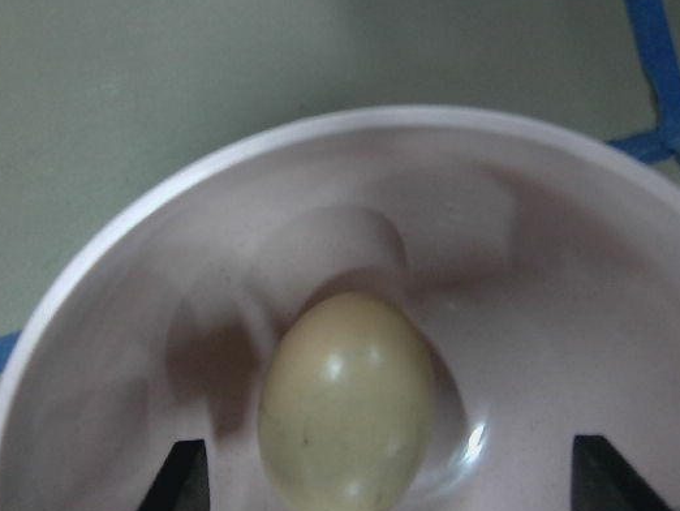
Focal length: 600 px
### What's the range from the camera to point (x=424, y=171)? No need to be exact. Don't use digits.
One hundred fifty-eight millimetres.

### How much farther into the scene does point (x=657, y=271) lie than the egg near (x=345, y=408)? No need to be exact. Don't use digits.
Twenty-three millimetres.

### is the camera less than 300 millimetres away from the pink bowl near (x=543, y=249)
Yes.

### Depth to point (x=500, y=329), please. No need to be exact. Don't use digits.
One hundred sixty-four millimetres.

